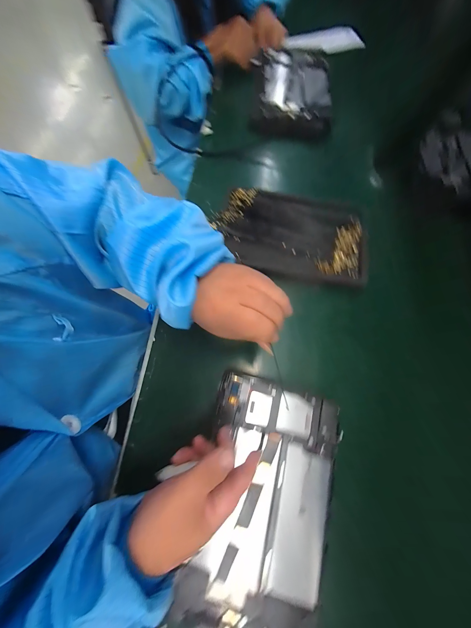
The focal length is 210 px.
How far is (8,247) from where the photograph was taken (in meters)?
0.160

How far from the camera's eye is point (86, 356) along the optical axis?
0.237 metres

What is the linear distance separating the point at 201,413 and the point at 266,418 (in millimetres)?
113

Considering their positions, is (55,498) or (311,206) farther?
(311,206)

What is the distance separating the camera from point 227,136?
43.1cm

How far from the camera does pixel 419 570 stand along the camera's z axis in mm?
303

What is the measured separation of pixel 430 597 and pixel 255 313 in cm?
44.6

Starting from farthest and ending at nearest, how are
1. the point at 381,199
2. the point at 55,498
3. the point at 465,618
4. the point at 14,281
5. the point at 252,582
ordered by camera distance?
the point at 381,199, the point at 465,618, the point at 252,582, the point at 55,498, the point at 14,281

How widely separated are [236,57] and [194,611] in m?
0.934

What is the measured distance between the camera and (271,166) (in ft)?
1.476

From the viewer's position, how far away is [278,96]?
0.468m

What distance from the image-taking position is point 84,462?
21.5 centimetres

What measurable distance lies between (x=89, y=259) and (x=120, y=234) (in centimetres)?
5.5

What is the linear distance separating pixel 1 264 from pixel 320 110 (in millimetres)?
578

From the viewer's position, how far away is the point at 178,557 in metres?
0.166

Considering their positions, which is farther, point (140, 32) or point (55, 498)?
point (140, 32)

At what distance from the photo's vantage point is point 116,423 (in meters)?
0.276

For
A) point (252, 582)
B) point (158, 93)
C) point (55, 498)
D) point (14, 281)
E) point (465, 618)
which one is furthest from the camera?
point (158, 93)

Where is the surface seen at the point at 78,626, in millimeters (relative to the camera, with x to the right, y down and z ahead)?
(-99, 196, 135)

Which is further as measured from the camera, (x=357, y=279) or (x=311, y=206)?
(x=311, y=206)

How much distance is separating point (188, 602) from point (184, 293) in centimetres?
31.0

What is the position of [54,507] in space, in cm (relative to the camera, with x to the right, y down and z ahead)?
(-15.2, 16.2, 18.0)

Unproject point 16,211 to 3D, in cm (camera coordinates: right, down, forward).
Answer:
(-16.8, -7.8, 16.4)
